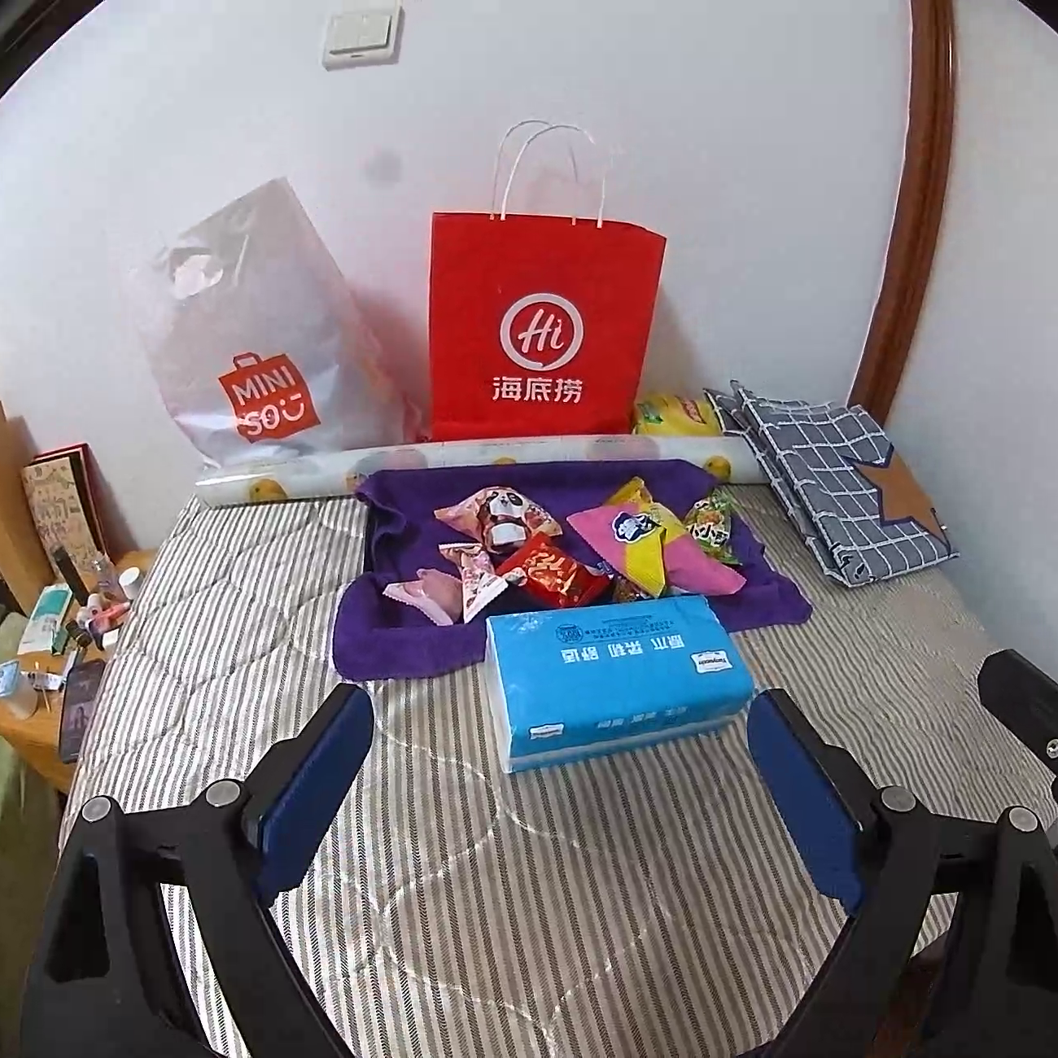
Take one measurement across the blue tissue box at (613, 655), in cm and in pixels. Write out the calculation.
True size: about 9.1 cm
Endpoints: (605, 606), (629, 748)
Apparent size = sqrt((629 - 605)^2 + (748 - 606)^2) = 144 px
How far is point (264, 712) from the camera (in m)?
0.289
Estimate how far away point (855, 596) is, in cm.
45.2
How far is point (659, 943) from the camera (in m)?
0.209
